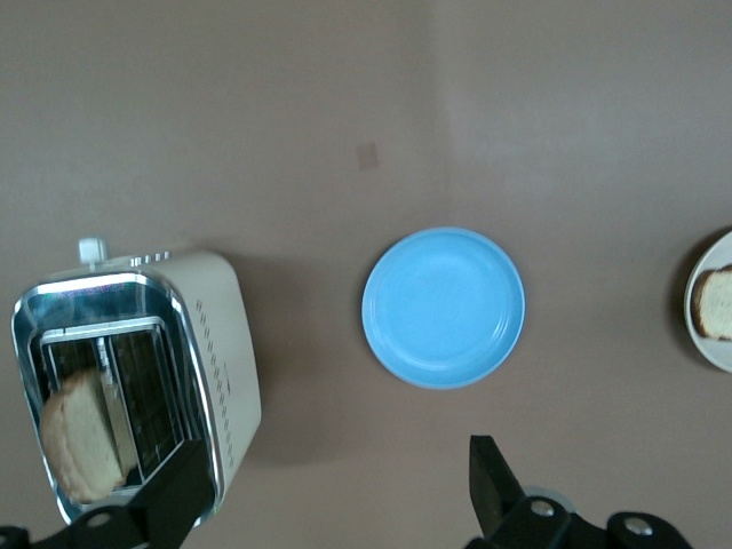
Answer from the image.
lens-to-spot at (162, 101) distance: 51.7cm
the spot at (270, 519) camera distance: 60.3cm
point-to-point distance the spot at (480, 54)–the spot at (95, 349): 50.7cm
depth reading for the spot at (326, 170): 53.3cm
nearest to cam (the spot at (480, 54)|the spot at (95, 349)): the spot at (95, 349)
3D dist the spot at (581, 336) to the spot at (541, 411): 11.2cm
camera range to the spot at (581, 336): 57.1cm
